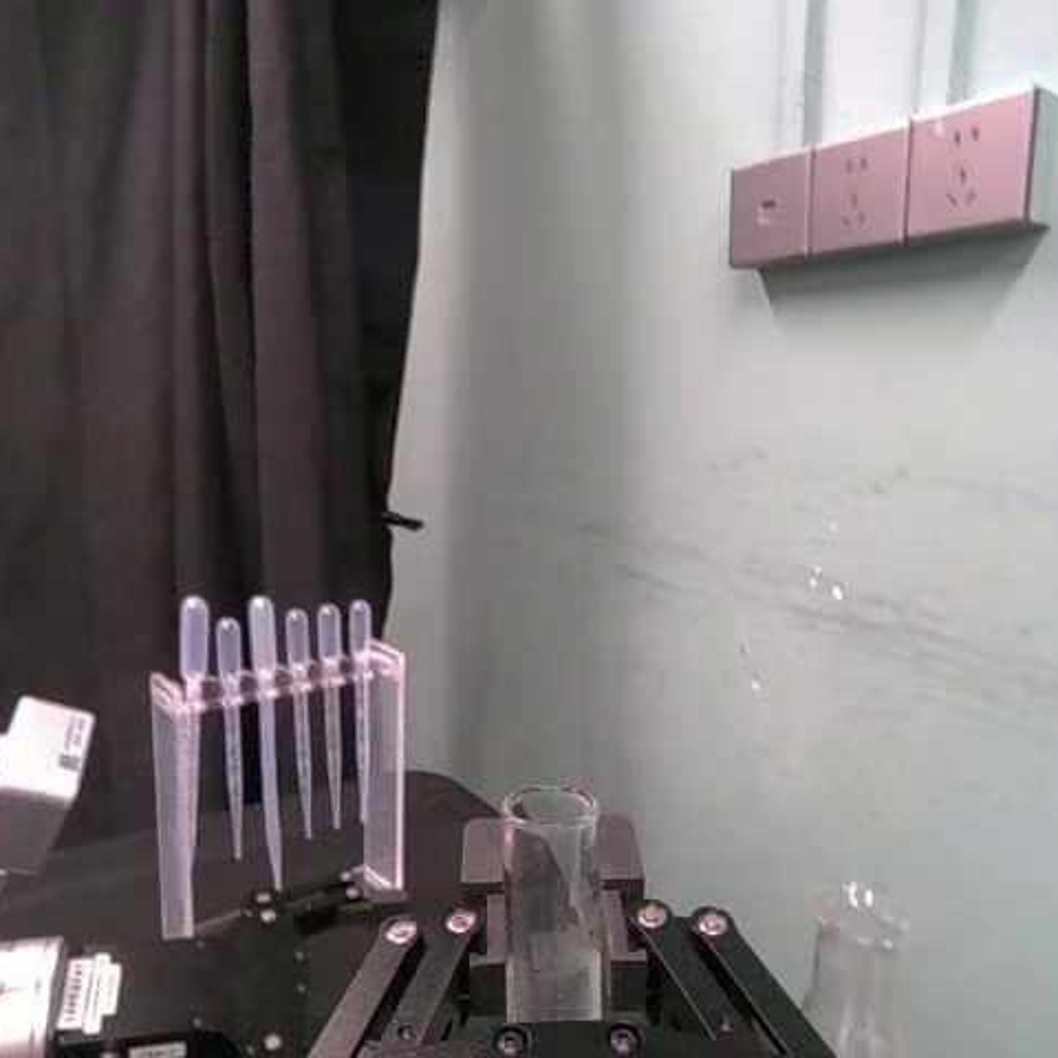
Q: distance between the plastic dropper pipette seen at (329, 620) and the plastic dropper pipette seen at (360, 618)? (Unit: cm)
2.5 cm

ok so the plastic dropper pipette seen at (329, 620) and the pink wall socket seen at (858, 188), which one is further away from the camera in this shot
the pink wall socket

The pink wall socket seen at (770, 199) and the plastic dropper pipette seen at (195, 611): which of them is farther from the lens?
the pink wall socket

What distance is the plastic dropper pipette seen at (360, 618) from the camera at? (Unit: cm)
60.0 cm

